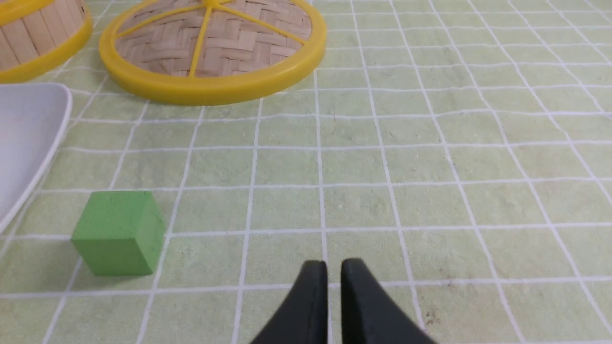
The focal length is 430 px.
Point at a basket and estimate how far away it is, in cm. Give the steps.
Pixel: (194, 51)
Edges: (100, 52), (323, 52)
Size in pixels = 323 − 100 = 223 px
Actual size ≈ 20.8 cm
Distance = focal length × actual size ÷ size in pixels = 430 × 20.8 ÷ 223 = 40.1 cm
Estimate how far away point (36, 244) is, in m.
0.264
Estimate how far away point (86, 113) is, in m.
0.361
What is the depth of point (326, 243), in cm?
26.5
